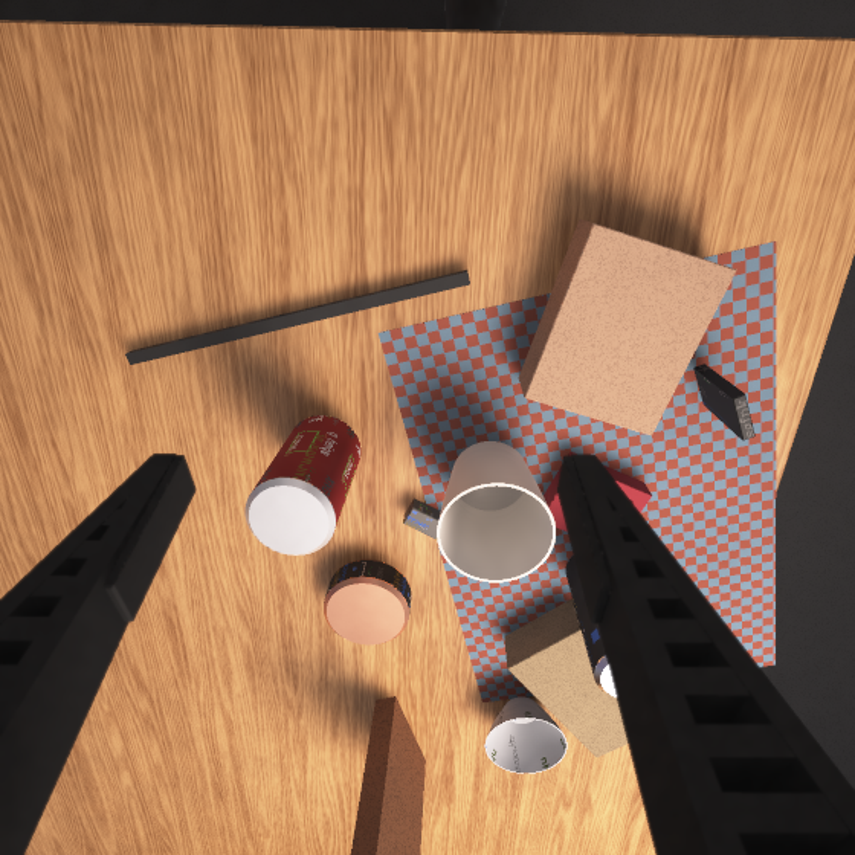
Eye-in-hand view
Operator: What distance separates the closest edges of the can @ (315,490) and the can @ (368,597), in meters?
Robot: 0.092
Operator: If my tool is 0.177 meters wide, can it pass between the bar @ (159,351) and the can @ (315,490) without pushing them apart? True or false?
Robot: false
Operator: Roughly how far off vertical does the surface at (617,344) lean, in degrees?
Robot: 90
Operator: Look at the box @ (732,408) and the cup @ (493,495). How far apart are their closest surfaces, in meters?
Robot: 0.148
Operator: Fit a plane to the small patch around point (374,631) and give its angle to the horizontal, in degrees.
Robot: 0
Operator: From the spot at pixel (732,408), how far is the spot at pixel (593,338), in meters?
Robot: 0.112
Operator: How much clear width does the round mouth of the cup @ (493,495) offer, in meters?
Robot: 0.086
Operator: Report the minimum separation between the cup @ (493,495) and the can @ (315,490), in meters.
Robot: 0.074
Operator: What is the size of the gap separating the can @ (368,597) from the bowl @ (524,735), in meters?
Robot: 0.146
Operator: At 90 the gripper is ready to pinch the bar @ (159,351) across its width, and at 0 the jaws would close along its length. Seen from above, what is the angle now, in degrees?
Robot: 14
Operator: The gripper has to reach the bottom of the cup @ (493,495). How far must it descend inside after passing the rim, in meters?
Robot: 0.086
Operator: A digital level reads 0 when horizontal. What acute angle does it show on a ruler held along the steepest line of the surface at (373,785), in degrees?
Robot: 90
